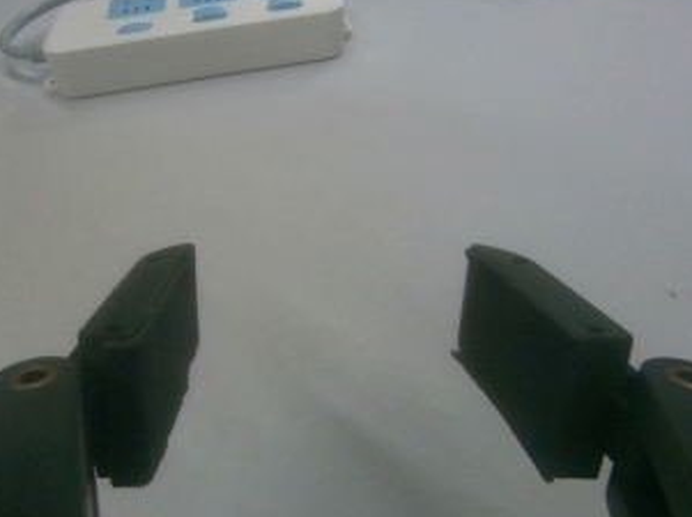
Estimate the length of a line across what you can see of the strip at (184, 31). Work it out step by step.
Real span ≈ 16.2 cm
Edge pixels: (45, 53), (342, 7)
Apparent span = √((342 − 45)² + (53 − 7)²) = 301 px
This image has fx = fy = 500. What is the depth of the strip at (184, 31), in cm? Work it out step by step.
Depth = focal length × real span / apparent span = 500 × 16.2 / 301 = 26.9 cm
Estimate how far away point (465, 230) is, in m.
0.192
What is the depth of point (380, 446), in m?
0.140
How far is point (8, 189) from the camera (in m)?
0.233
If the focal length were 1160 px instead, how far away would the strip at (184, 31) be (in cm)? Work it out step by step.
Depth = focal length × real span / apparent span = 1160 × 16.2 / 301 = 62.4 cm
